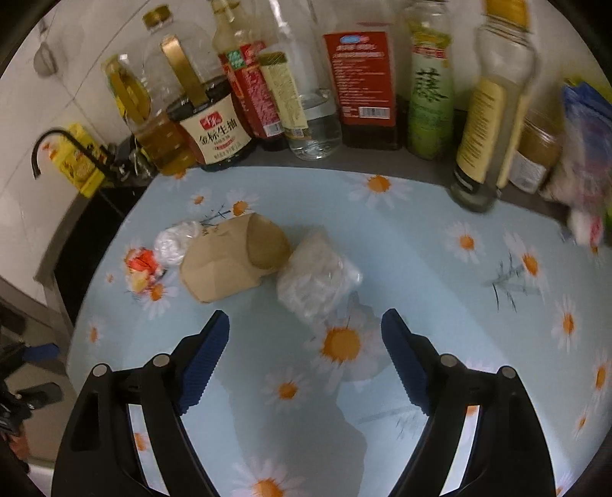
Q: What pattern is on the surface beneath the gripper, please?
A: White daisies on light blue
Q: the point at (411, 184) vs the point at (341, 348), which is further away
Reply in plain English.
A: The point at (411, 184) is deeper.
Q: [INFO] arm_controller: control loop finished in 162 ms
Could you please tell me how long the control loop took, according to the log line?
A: The control loop took 162 ms.
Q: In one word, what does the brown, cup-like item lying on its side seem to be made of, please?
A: Paper
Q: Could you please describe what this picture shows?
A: A black two-fingered gripper reaches over a blue daisy-patterned surface holding a brown paper item and some crumpled pieces, with a row of bottles along the back.
